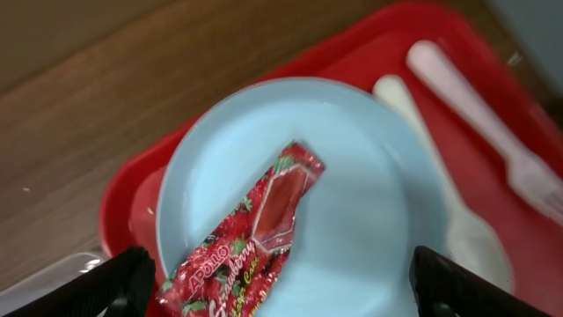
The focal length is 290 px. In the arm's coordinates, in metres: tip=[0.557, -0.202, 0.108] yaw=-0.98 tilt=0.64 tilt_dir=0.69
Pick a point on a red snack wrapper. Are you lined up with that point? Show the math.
Red snack wrapper: at (256, 231)
Where the gripper would land if lowered vertically: (290, 236)
Gap right in the picture ≈ -0.022 m
Gap up in the picture ≈ 0.004 m
Picture right, in the arm's axes = (cos(yaw), sin(yaw)) = (cos(-0.98), sin(-0.98)) = (0.557, -0.830)
Picture up, in the arm's axes = (-sin(yaw), cos(yaw)) = (0.830, 0.557)
Move = gap right × picture right + gap up × picture up = -0.022 × (0.557, -0.830) + 0.004 × (0.830, 0.557) = (-0.009, 0.020) m
Target = tip + move = (0.557, -0.202) + (-0.009, 0.020) = (0.548, -0.182) m
Distance to move = √((-0.009)² + 0.020²) = 0.022 m
Lined up (within 0.02 m)? 0.022 ≥ 0.02, so no
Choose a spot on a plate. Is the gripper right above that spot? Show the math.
Plate: at (361, 202)
Where the gripper would land if lowered vertically: (290, 236)
Gap right in the picture ≈ 0.049 m
Gap up in the picture ≈ 0.023 m
Picture right, in the arm's axes = (cos(yaw), sin(yaw)) = (cos(-0.98), sin(-0.98)) = (0.557, -0.830)
Picture up, in the arm's axes = (-sin(yaw), cos(yaw)) = (0.830, 0.557)
Move = gap right × picture right + gap up × picture up = 0.049 × (0.557, -0.830) + 0.023 × (0.830, 0.557) = (0.046, -0.028) m
Target = tip + move = (0.557, -0.202) + (0.046, -0.028) = (0.603, -0.230) m
Distance to move = √(0.046² + (-0.028)²) = 0.054 m
Lined up (within 0.02 m)? 0.054 ≥ 0.02, so no
